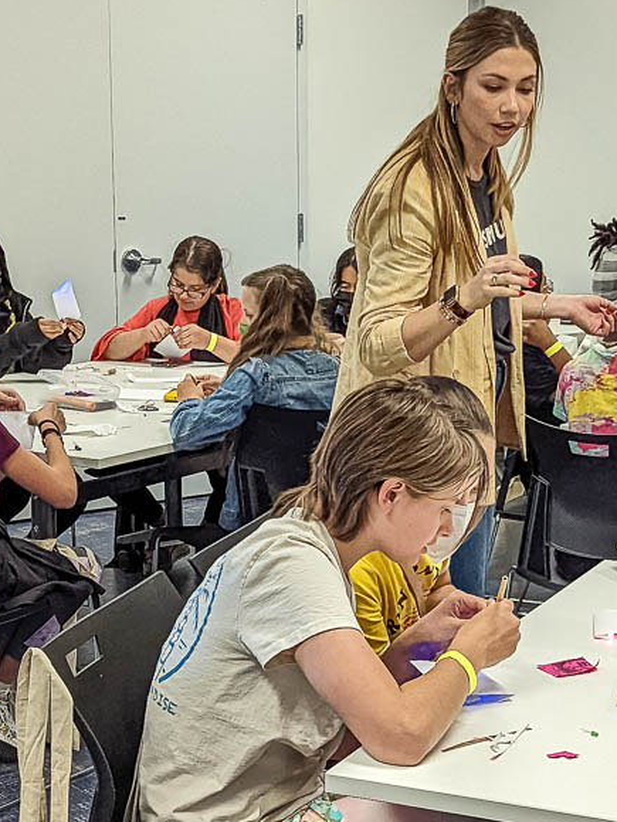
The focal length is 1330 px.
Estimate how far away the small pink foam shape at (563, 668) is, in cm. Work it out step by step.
Opposite edges: (545, 673), (598, 664)
Actual span: about 7.7 cm
Apparent span = sqrt((598 - 545)^2 + (673 - 664)^2) = 54 px
Distance from the camera = focal length * actual span / apparent span = 1330 * 7.7 / 54 = 189.6 cm
